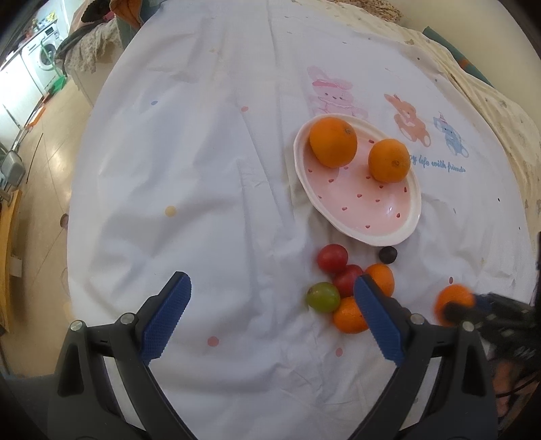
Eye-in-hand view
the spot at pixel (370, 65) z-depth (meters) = 0.372
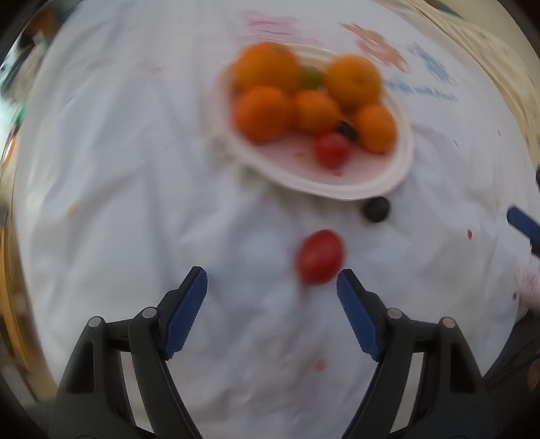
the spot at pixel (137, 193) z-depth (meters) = 0.125
